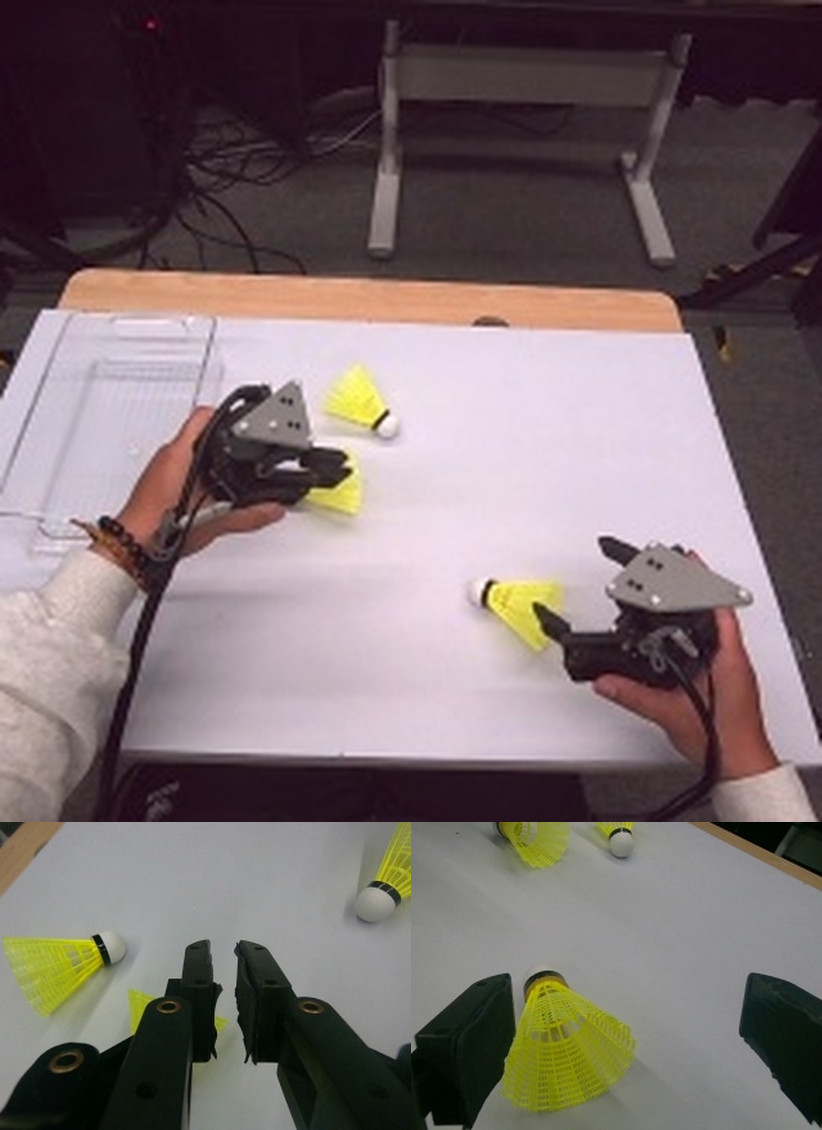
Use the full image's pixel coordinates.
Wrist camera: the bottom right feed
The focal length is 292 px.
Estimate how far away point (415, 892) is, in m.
0.24
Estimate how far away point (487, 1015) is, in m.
0.08
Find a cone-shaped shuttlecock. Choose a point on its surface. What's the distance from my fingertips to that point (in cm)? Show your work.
Where the fingertips would meet: pixel (625, 985), depth ≈ 11.2 cm
Cone-shaped shuttlecock: pixel (565, 1046), depth ≈ 17.1 cm
Ahead = object depth − fingertip depth = 17.1 − 11.2 = 5.9 cm
Right of the fingertips ≈ -3.0 cm
Down from the fingertips ≈ 3.9 cm
Straight-line distance = √(ahead² + right² + down²) = √(5.9² + (-3.0)² + 3.9²) = 7.7 cm
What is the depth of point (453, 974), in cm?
19.5
